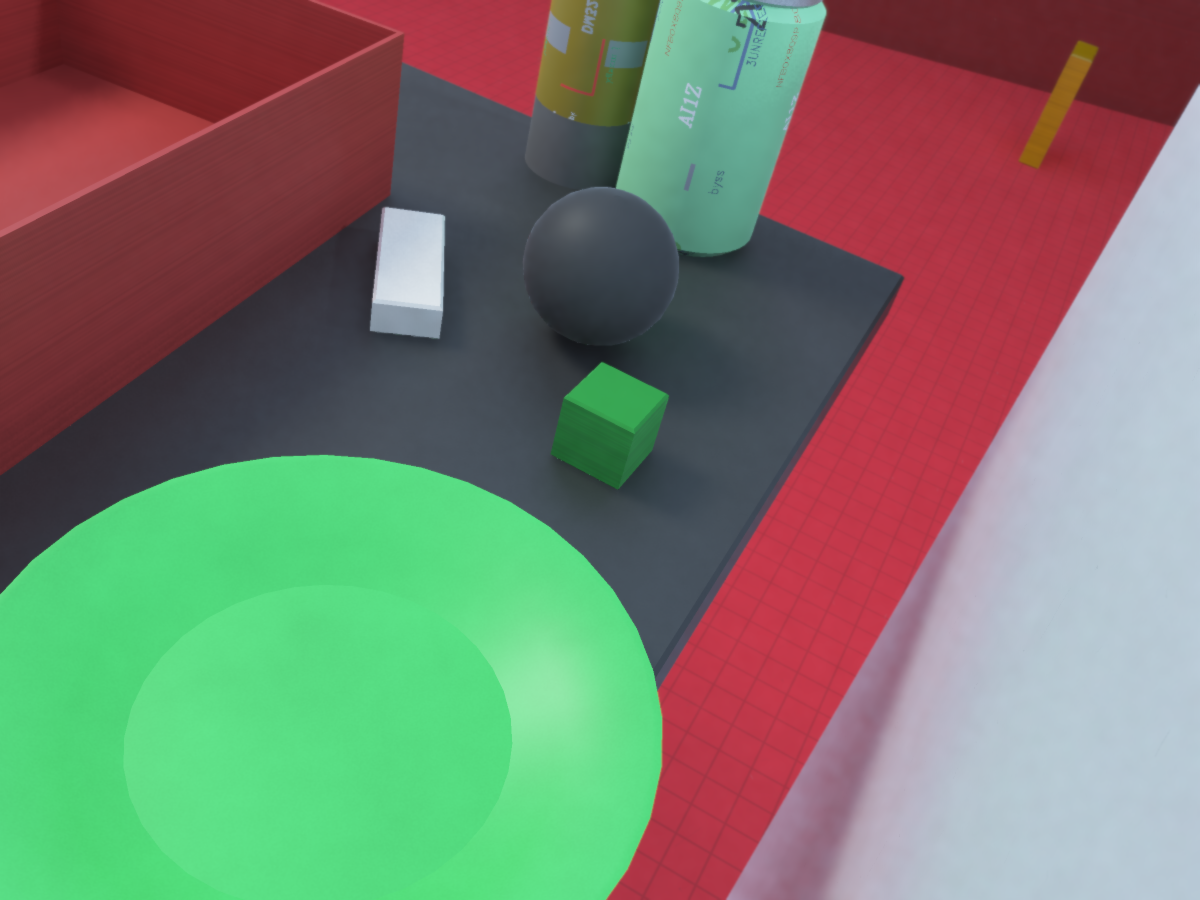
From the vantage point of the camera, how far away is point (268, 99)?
435 millimetres

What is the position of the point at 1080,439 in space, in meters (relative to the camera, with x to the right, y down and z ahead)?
(0.160, -0.003, 0.358)

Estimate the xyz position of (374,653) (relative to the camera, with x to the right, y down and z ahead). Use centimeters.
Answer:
(-7.2, 6.5, 34.3)

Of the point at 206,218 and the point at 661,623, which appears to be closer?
the point at 661,623

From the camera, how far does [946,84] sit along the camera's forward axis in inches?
132.69

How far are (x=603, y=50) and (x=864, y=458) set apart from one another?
1.331 meters

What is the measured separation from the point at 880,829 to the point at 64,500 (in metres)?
0.301

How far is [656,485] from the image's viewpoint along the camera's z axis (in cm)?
44.0

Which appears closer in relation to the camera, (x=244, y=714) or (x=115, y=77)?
(x=244, y=714)

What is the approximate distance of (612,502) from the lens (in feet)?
1.399

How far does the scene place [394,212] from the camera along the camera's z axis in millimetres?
525

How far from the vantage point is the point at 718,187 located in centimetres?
55.7

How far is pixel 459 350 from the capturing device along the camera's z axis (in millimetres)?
481

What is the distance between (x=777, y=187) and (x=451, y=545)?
2.313m

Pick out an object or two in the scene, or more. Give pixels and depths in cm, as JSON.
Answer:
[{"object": "ball", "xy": [601, 266], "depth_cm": 45.6}]

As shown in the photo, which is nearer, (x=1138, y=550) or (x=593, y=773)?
(x=1138, y=550)

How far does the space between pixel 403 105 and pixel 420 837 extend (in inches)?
19.07

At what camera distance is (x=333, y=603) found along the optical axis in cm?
35.5
